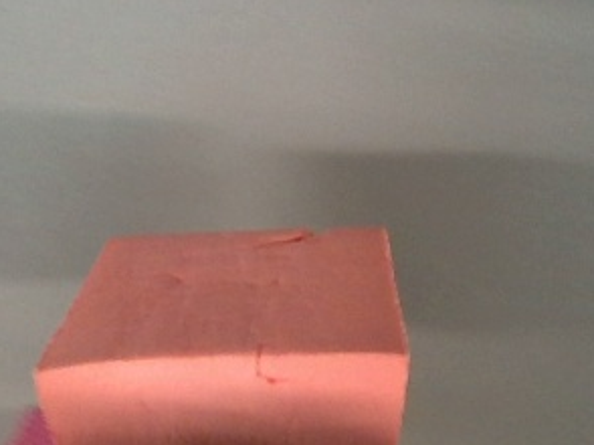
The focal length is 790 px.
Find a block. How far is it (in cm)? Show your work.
Pixel: (223, 375)
Endpoints: (57, 444), (396, 434)
Size in the image = sqrt((396 - 57)^2 + (444 - 434)^2) = 339 px
Real size: about 5.9 cm
Depth = focal length * real size / size in the image = 790 * 5.9 / 339 = 13.7 cm
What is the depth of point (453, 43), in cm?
24.3
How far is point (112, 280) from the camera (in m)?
0.165
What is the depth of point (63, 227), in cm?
27.9
